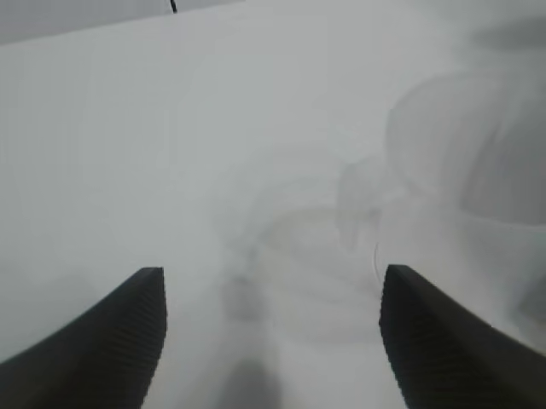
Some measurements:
| the surface at column 96, row 288 z distance from camera | 22.7 cm |
| nearer of the surface at column 288, row 14 and the surface at column 508, row 175 | the surface at column 508, row 175 |
| the surface at column 522, row 121 range from camera | 26.8 cm |
| the surface at column 324, row 87 camera distance | 29.9 cm |
| the surface at column 120, row 105 depth estimate | 30.6 cm |
